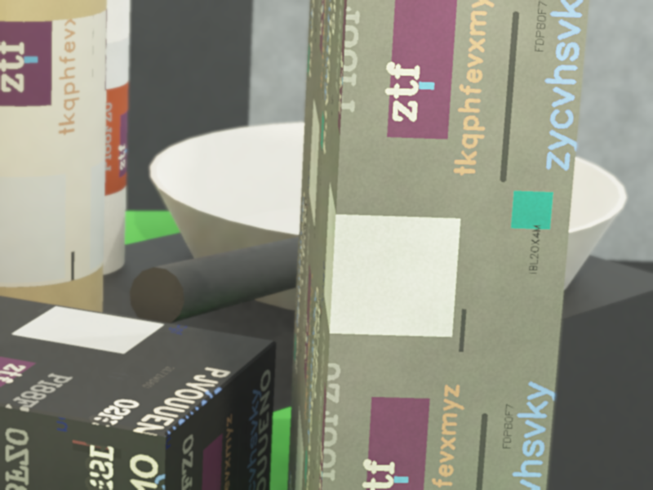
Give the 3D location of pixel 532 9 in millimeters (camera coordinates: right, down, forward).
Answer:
(49, -56, 451)

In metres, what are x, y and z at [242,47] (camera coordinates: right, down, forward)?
(-0.121, -0.285, 2.735)

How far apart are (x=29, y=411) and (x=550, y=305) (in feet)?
0.619

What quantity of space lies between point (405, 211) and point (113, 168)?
1.545 ft

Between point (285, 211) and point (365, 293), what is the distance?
0.572 metres

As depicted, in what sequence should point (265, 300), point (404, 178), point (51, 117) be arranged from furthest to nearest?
point (265, 300)
point (51, 117)
point (404, 178)

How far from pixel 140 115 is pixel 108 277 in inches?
72.17

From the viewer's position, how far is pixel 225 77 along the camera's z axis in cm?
274.3

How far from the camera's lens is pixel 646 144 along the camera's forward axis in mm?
4176

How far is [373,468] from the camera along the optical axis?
1.585ft

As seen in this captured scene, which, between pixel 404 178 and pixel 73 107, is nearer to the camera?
pixel 404 178

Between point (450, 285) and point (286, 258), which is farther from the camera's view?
point (286, 258)

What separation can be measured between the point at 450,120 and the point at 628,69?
147.14 inches

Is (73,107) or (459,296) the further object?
(73,107)

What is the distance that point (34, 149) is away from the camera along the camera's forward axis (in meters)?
0.762

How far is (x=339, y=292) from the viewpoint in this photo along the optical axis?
46.9 cm

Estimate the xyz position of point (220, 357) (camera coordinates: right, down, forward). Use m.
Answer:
(-0.036, 0.038, 0.636)

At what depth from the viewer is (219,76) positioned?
274.1 centimetres

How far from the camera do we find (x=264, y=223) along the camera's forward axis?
3.327ft

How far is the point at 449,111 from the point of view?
457 millimetres

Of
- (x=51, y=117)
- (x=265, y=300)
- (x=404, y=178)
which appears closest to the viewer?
(x=404, y=178)

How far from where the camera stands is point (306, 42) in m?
4.075

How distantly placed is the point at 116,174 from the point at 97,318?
25.9 cm
